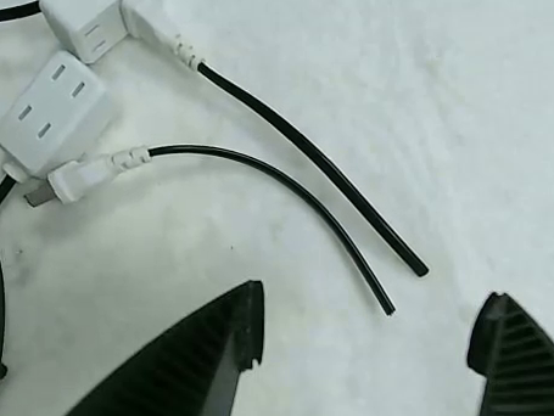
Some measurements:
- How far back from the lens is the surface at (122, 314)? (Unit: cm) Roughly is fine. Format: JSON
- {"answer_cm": 23}
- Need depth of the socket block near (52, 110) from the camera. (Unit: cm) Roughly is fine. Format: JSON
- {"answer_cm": 23}
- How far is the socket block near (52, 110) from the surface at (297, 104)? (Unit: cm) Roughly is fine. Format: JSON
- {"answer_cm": 10}
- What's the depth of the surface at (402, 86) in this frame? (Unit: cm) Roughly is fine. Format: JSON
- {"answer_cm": 23}
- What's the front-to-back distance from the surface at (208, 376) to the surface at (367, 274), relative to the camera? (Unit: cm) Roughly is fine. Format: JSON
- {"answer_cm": 11}
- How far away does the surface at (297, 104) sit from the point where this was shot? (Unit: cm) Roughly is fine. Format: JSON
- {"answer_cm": 24}
